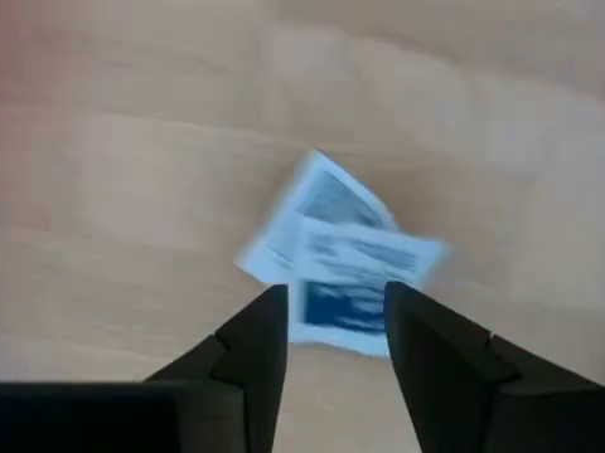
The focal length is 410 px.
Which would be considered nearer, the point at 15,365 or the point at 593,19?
the point at 593,19

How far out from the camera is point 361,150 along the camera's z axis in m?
0.14

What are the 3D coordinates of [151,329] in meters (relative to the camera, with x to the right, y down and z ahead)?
(-0.061, 0.042, 0.163)

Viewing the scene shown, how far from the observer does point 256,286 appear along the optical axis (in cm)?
15.4

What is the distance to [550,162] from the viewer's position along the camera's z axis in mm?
135

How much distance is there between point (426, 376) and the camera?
0.08m

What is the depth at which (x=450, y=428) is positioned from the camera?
70 millimetres

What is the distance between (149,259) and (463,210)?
11.7 cm

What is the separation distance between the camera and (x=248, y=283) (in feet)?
0.51

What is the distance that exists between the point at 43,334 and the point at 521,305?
190 millimetres

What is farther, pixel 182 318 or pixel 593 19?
pixel 182 318

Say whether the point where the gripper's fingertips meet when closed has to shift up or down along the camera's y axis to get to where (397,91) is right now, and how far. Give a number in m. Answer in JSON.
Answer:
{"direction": "up", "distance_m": 0.063}

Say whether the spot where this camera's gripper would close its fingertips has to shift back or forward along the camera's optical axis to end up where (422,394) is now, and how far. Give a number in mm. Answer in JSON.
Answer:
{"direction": "back", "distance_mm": 28}

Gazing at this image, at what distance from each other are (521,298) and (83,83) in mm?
173

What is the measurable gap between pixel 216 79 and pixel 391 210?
75mm

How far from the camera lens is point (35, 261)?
0.527 ft

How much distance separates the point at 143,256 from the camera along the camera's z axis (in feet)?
0.51

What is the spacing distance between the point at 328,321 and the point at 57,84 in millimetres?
127

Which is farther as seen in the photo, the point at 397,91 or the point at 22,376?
the point at 22,376

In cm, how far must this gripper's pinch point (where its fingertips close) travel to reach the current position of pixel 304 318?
3.3

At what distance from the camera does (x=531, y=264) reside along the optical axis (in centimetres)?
14.4

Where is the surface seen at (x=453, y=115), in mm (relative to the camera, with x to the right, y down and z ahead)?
(49, -36, 134)

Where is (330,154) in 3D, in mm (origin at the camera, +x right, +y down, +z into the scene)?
(10, -25, 140)

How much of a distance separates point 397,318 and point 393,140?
67 millimetres

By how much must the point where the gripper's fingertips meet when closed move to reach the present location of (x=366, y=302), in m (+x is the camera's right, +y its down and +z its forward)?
(0.013, 0.006, 0.028)
